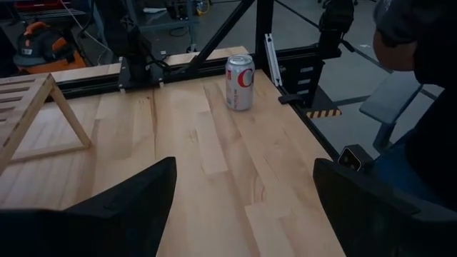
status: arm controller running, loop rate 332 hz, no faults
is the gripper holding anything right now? no, the gripper is open with nothing between its fingers.
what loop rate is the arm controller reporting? it's reporting a loop rate of 332 hz.
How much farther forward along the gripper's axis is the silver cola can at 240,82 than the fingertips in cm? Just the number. 41.7
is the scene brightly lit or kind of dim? kind of dim
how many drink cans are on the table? just one
